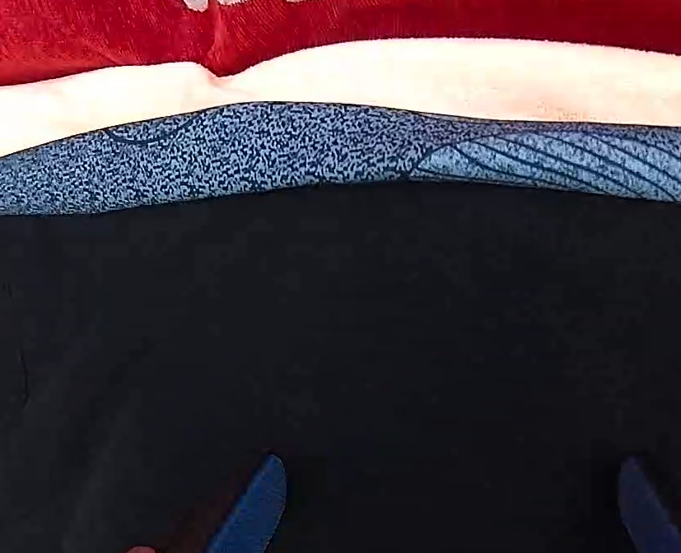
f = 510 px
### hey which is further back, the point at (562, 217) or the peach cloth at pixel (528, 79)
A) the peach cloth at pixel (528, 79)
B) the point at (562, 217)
A

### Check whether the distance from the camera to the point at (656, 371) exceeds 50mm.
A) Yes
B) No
A

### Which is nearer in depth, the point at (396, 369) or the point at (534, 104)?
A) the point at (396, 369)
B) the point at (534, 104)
A

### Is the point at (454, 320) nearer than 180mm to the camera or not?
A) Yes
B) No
A

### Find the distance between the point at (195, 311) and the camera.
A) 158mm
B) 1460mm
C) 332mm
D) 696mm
A

